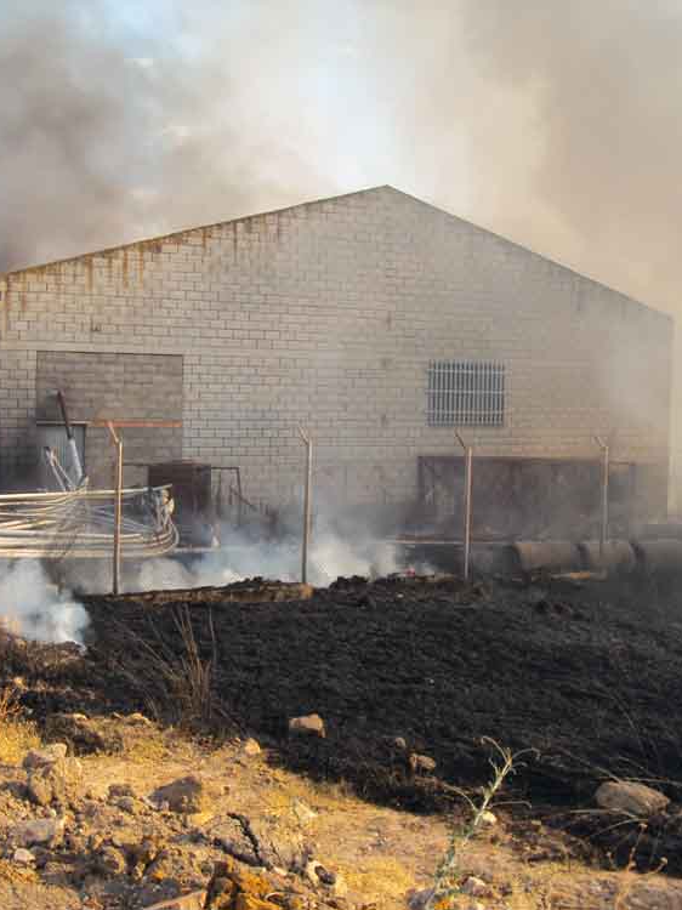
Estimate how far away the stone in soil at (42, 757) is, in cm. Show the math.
Endpoints: (22, 762), (67, 749)
True span ≈ 25.3 cm
Apparent span = sqrt((67 - 22)^2 + (762 - 749)^2) = 47 px
Focal length ≈ 1160 px
Depth = focal length * true span / apparent span = 1160 * 25.3 / 47 = 624.4 cm
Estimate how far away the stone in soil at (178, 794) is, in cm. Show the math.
Endpoints: (150, 797), (206, 797)
True span ≈ 29.0 cm
Apparent span = 206 - 150 = 56 px
Depth = focal length * true span / apparent span = 1160 * 29.0 / 56 = 600.7 cm
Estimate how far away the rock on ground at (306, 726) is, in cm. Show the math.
Endpoints: (287, 722), (325, 726)
True span ≈ 24.9 cm
Apparent span = sqrt((325 - 287)^2 + (726 - 722)^2) = 38 px
Depth = focal length * true span / apparent span = 1160 * 24.9 / 38 = 760.1 cm
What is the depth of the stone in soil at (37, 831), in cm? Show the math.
Endpoints: (10, 834), (64, 828)
True span ≈ 22.9 cm
Apparent span = sqrt((64 - 10)^2 + (834 - 828)^2) = 54 px
Depth = focal length * true span / apparent span = 1160 * 22.9 / 54 = 491.9 cm
